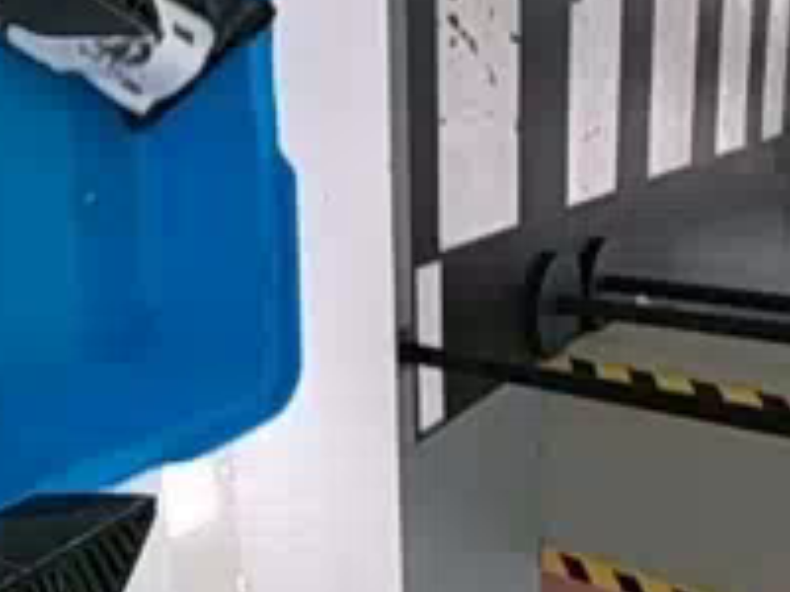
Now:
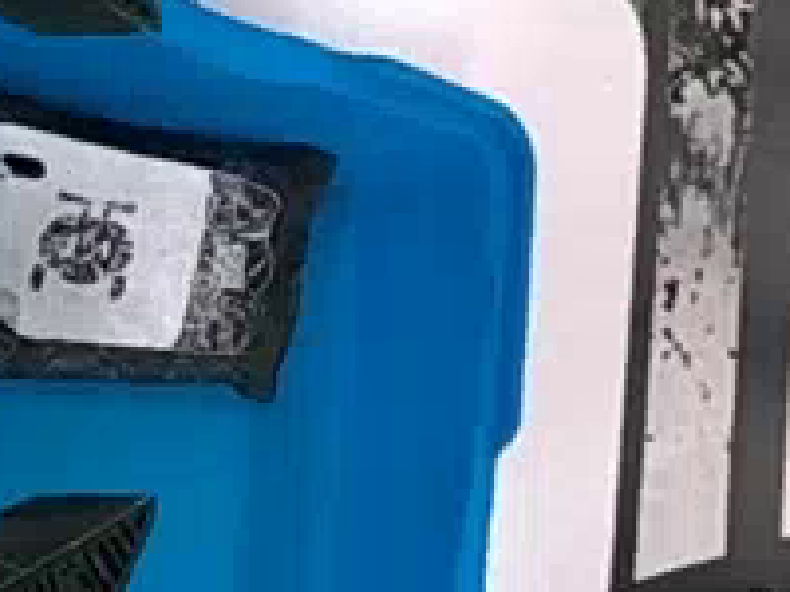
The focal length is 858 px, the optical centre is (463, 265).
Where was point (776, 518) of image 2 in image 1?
[561, 190]
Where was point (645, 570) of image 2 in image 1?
[448, 241]
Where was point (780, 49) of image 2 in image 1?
out of view
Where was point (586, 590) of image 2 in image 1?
[369, 155]
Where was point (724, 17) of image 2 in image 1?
out of view
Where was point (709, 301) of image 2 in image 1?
out of view
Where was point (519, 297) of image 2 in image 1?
out of view
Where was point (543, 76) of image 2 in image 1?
out of view
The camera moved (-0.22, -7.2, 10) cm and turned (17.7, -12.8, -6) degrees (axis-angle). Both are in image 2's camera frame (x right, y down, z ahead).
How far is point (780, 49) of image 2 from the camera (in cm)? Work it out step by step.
Match in image 1: out of view, so can't triangulate
Depth ≈ 232.8 cm
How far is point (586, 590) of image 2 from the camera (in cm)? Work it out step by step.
Match in image 1: (369, 155)
Lens distortion: small
With the camera's turn undone = (369, 155) rotated by (-17.7, 12.8, 6) degrees = (561, 424)
Disparity in y = 424 - 590 = -166 px
Pixels from centre = 424 - 265 = 159 px
Depth = (focal length · move down - pixels from centre · move ahead) / disparity = (858 · (-7.2) - 159 · 10) / (-166) = (-6177.6 - 1590) / (-166) = -7767.6 / (-166) = 46.8 cm
